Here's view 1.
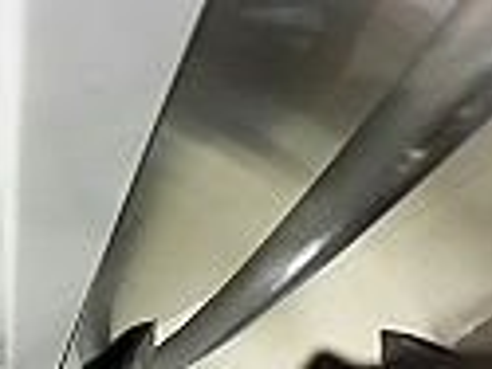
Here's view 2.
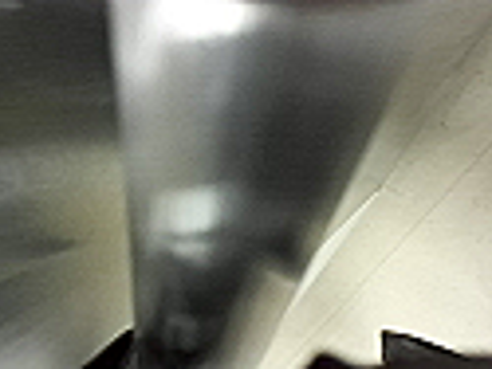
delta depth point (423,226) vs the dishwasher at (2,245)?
713 millimetres
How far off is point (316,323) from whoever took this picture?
964 millimetres
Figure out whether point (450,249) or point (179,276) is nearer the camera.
point (179,276)
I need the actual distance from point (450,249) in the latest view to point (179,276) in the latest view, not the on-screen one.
880 millimetres
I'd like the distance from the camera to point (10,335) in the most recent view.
142 millimetres
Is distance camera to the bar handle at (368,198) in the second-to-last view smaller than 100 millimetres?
nope
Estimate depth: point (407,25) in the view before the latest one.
162 millimetres
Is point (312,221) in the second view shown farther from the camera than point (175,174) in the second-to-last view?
nope
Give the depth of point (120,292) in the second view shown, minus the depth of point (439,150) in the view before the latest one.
62 millimetres
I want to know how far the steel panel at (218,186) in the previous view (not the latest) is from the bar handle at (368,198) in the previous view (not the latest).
93 millimetres
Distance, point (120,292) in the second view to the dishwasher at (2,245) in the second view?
80 millimetres
